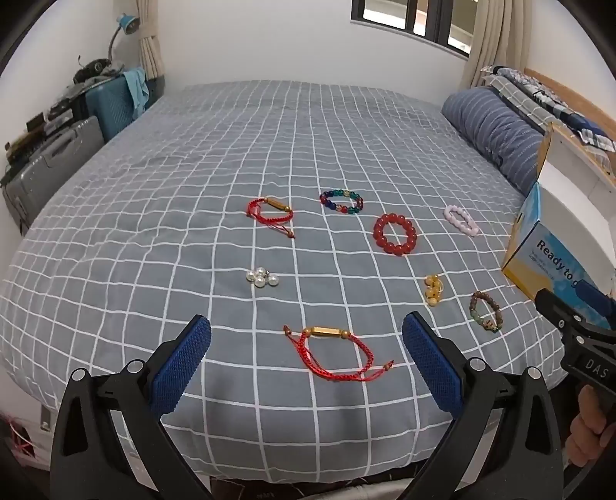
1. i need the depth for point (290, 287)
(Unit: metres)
0.256 m.
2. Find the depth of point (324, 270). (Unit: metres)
0.275 m.
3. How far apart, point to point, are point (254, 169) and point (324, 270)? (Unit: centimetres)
26.0 cm.
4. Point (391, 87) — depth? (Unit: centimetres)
97.4 cm.
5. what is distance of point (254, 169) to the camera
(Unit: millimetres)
423 mm.
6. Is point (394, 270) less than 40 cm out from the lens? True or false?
True.
